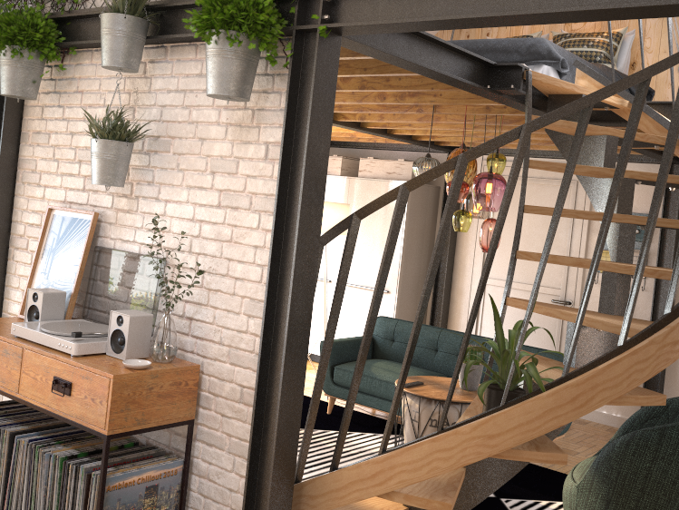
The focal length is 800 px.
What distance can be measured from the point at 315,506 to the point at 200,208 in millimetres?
1332

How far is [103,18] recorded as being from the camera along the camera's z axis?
3.55 metres

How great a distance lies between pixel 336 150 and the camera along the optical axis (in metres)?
9.21

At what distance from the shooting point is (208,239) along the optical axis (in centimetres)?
350

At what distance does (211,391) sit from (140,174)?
3.56 feet

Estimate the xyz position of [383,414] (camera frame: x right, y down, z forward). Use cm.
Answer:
(37, 133, 678)

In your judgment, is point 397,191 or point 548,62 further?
point 548,62

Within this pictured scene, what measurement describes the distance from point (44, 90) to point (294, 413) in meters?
2.37

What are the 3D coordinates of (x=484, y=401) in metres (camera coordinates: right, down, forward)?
(0.57, 0.57, 3.13)

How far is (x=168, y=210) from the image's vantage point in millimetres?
3668

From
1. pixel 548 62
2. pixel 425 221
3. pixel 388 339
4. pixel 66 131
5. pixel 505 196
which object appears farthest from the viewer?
pixel 425 221

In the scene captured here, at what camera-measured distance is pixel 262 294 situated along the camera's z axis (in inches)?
129

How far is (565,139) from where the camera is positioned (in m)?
4.34

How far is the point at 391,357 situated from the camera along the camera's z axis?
6833 mm

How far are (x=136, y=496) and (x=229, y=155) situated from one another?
1431 mm

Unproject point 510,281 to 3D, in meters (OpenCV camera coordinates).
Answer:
(0.84, 0.13, 3.90)

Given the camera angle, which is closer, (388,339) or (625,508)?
(625,508)

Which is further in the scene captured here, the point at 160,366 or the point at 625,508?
the point at 625,508

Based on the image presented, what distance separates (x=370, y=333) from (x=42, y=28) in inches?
90.4

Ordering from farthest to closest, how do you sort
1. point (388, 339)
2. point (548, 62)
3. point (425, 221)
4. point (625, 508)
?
point (425, 221), point (388, 339), point (548, 62), point (625, 508)

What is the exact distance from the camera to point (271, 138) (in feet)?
10.7

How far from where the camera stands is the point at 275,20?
3112mm

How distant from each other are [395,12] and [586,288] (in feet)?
4.04
